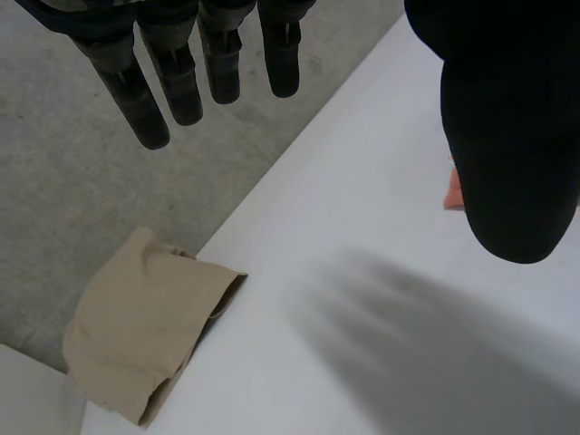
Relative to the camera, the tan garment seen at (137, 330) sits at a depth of 0.430 metres.
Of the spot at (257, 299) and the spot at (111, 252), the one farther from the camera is the spot at (111, 252).
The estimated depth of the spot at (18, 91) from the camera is 0.569 metres.
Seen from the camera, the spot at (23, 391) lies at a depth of 0.559 metres.
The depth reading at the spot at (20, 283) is 0.612 metres.
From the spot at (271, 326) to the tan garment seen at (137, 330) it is 0.188 metres.
